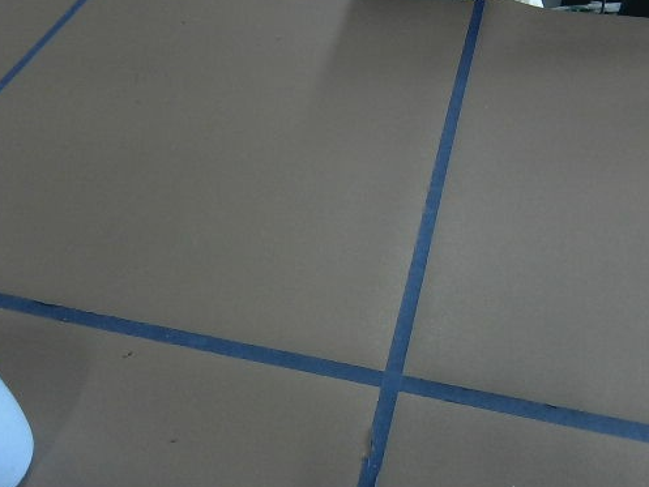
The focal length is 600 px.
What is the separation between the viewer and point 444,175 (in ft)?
1.446

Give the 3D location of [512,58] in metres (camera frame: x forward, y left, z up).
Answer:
(0.518, -0.165, 0.163)

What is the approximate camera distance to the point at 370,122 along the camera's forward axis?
0.483m

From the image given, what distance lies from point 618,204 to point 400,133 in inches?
6.64

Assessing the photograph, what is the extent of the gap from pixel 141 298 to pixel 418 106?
261 millimetres

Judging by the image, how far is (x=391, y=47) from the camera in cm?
54.1

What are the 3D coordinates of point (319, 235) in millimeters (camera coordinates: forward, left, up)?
(417, 3, 5)

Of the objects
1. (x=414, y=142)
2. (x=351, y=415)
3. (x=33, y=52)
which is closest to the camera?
(x=351, y=415)

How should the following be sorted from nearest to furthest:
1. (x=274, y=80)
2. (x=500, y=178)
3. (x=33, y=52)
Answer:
(x=500, y=178), (x=274, y=80), (x=33, y=52)

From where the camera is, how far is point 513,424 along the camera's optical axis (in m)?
0.325

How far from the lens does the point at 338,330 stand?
0.370 metres

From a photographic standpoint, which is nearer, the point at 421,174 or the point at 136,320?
the point at 136,320

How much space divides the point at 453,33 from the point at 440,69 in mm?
57

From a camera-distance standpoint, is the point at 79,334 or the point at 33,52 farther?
the point at 33,52

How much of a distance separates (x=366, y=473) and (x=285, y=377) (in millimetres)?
72

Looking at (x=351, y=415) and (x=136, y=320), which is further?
(x=136, y=320)

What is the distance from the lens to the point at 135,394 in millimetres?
357

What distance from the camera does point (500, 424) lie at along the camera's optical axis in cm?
32.6

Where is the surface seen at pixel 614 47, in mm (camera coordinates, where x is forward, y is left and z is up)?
(516, -256, 173)

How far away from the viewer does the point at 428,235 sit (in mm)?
408

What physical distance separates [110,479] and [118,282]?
0.129 m

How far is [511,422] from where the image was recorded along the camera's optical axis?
1.068ft

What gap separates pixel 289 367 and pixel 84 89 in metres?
0.334
